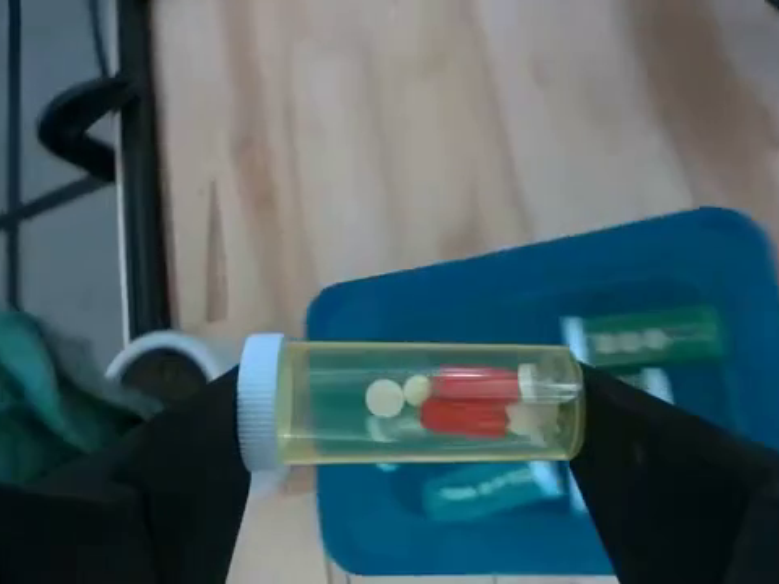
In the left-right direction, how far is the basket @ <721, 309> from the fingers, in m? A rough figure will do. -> About 0.14 m to the right, I think.
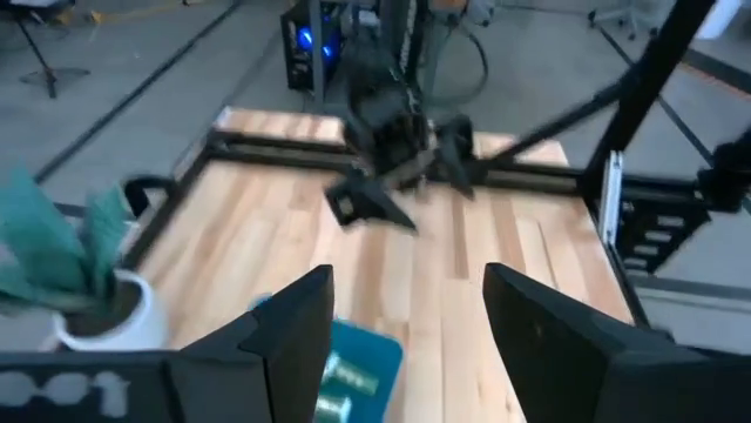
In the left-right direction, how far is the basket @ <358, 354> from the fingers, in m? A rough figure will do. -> About 0.04 m to the left, I think.
